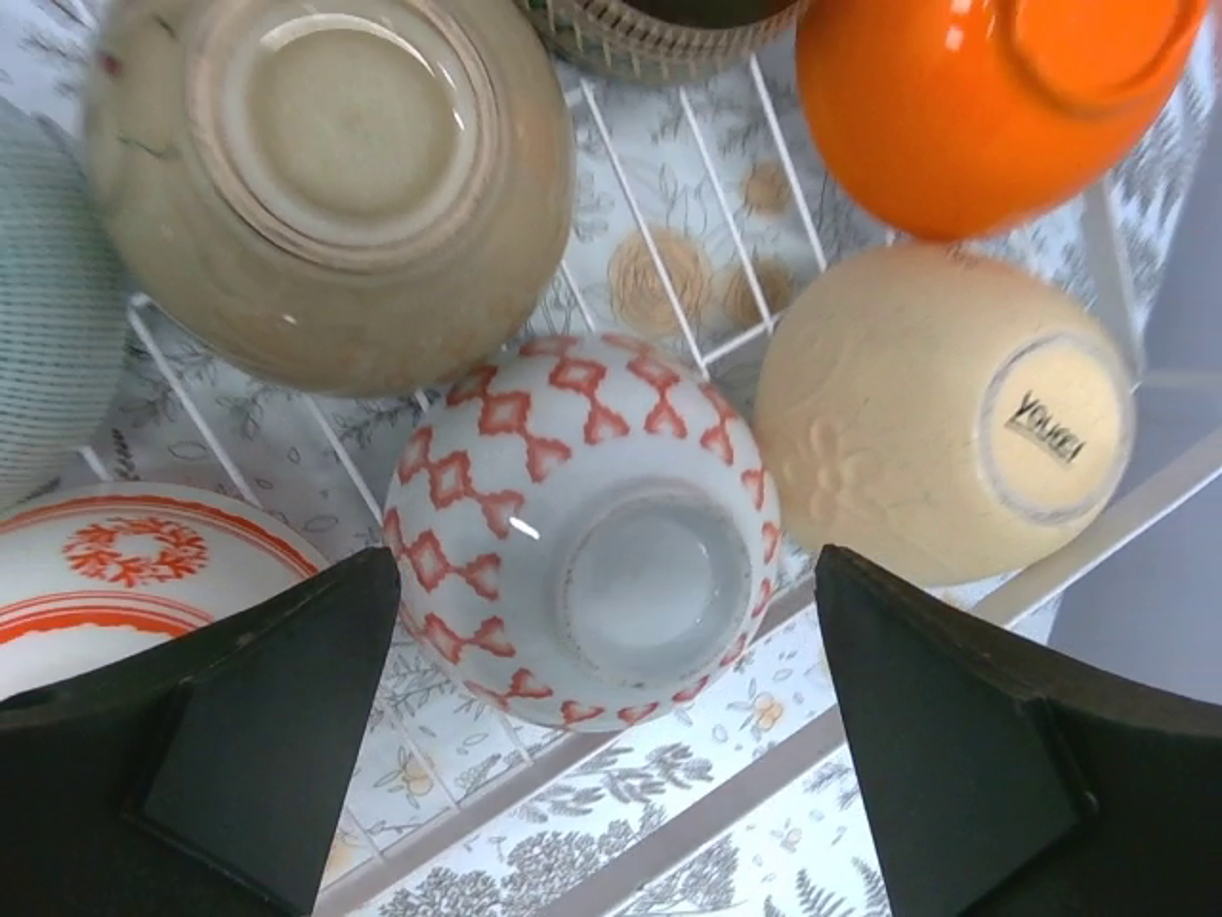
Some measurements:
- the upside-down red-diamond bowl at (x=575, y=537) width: 10 centimetres
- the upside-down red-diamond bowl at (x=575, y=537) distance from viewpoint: 16 centimetres
